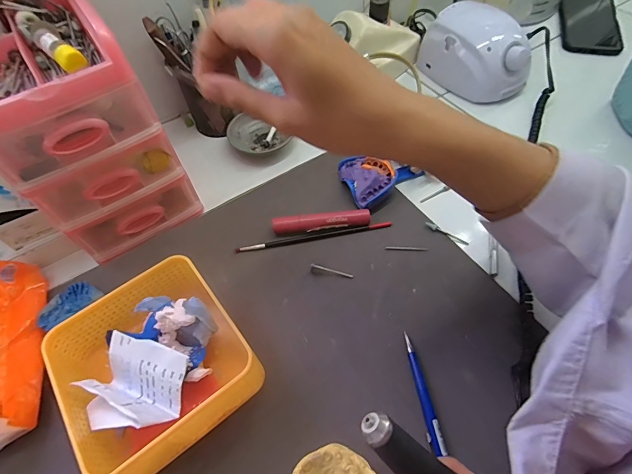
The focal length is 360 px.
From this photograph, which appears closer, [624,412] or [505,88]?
[624,412]

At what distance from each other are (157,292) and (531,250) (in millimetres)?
314

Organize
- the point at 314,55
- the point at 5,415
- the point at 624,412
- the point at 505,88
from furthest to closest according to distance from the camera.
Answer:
the point at 505,88, the point at 5,415, the point at 624,412, the point at 314,55

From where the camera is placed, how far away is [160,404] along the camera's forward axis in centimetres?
29.9

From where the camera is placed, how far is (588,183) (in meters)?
0.22

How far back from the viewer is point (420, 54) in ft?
1.81

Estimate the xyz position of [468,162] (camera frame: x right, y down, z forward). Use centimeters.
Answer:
(9.0, -4.4, 21.3)

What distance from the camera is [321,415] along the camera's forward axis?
0.31m

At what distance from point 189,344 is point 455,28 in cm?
51.7

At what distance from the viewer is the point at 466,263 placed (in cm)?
37.5

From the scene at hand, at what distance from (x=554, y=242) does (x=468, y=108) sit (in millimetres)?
353

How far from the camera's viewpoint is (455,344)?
327 millimetres

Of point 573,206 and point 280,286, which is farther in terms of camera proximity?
point 280,286

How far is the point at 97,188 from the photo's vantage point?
339 mm

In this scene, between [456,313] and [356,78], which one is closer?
[356,78]

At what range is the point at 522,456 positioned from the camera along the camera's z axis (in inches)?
8.82

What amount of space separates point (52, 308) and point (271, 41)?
1.102ft

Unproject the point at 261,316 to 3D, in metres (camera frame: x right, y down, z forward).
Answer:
(-0.053, 0.077, 0.351)

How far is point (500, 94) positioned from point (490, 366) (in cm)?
37.0

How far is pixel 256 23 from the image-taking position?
184 millimetres

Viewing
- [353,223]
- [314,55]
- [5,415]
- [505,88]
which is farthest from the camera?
[505,88]

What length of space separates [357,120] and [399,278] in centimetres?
21.0

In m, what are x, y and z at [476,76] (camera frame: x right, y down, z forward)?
(0.217, -0.217, 0.489)
